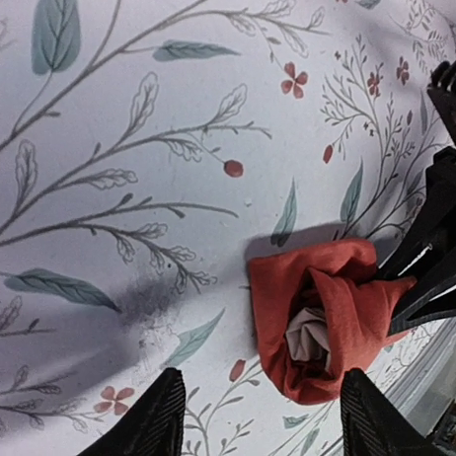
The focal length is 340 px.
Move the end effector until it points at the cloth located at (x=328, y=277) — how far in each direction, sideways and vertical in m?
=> right 0.024, then up 0.013
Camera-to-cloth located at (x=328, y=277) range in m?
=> 0.123
